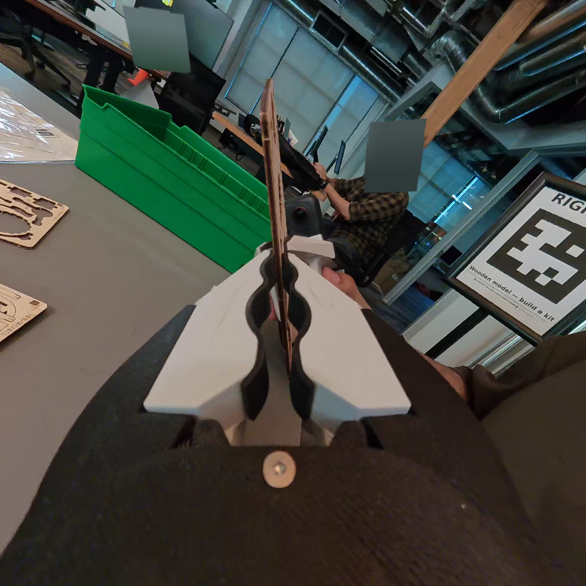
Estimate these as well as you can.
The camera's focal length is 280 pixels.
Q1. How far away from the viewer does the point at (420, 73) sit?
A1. About 414.8cm

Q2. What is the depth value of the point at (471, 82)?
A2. About 216.9cm

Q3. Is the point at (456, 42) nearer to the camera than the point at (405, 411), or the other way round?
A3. The point at (405, 411)

